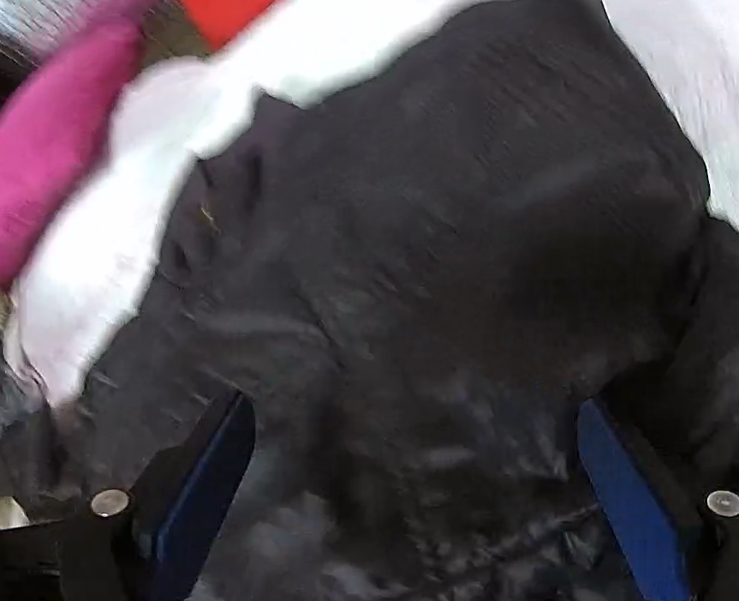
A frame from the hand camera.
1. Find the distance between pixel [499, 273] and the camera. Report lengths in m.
approximately 0.16 m
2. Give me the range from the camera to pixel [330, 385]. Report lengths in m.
approximately 0.21 m
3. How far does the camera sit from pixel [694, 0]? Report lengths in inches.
approximately 7 in
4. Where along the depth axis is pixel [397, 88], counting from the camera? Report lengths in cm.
approximately 25 cm
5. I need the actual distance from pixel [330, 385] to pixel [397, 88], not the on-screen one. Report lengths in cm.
approximately 15 cm
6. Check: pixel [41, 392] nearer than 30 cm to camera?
no
